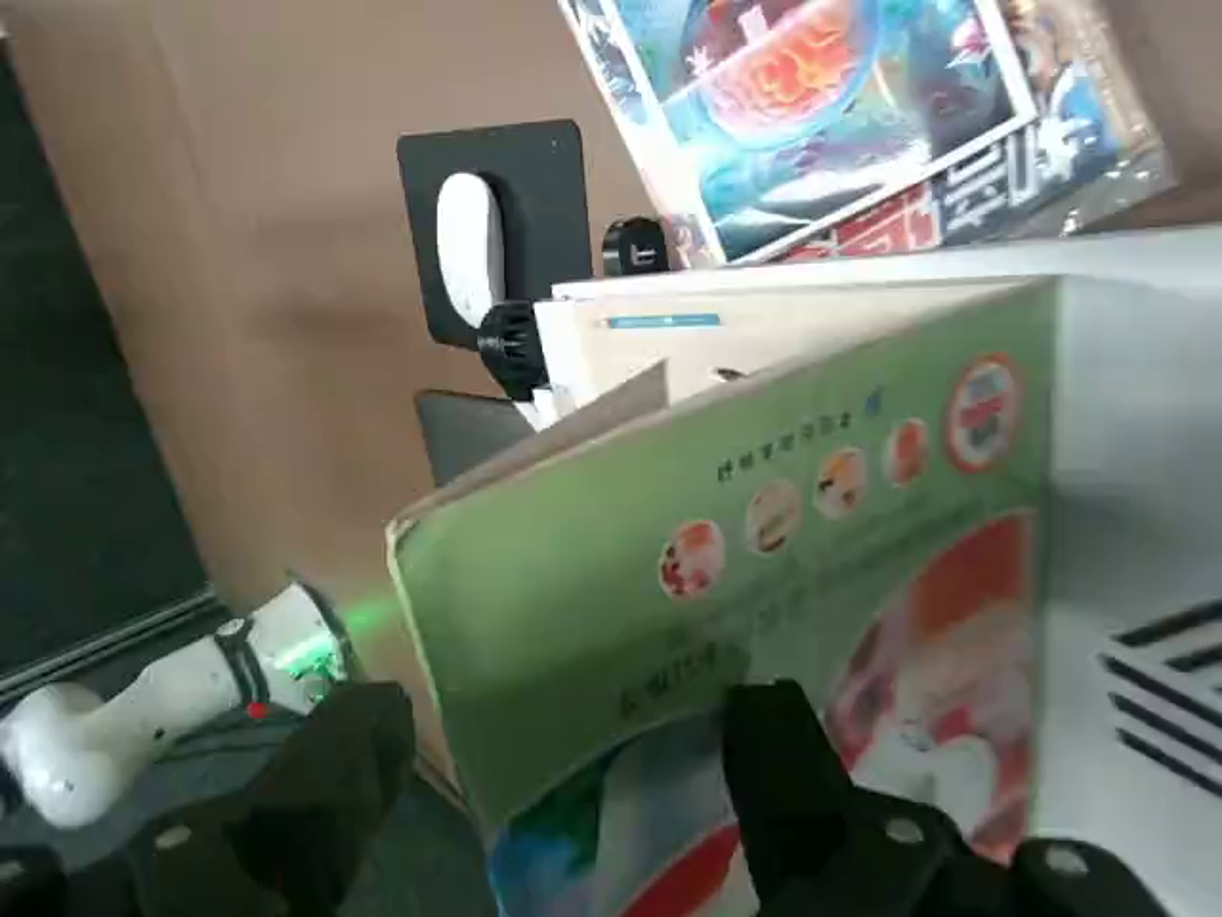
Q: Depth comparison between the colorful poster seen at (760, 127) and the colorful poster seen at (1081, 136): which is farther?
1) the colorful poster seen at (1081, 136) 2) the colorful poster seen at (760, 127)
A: 2
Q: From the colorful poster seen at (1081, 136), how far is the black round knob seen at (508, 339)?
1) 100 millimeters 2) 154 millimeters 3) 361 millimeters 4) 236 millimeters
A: 4
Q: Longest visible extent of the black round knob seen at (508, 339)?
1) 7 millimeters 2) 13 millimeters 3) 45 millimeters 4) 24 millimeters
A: 3
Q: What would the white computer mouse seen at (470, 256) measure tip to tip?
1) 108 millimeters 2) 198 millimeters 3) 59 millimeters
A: 1
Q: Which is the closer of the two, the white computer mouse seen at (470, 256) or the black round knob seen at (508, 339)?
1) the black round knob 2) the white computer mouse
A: 1
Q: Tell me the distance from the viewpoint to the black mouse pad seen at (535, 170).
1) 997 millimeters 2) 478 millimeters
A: 2
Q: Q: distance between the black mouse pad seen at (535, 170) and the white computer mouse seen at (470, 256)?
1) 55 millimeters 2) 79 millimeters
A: 2
